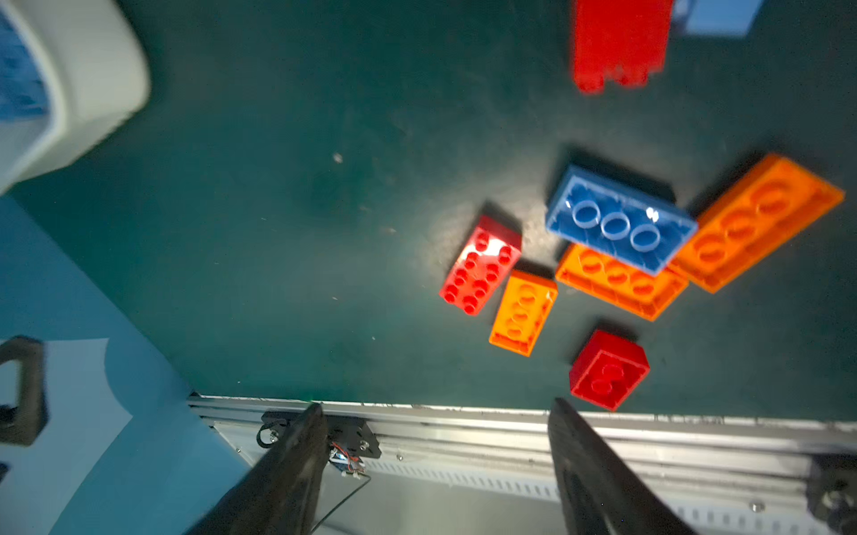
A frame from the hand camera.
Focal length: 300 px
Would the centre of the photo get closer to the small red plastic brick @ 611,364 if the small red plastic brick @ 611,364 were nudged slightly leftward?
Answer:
yes
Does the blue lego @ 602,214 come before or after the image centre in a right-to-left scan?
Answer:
before
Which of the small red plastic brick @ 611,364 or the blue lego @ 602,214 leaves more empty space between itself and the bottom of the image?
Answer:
the blue lego
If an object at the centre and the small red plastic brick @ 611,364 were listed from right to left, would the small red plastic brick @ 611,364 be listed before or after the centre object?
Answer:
before
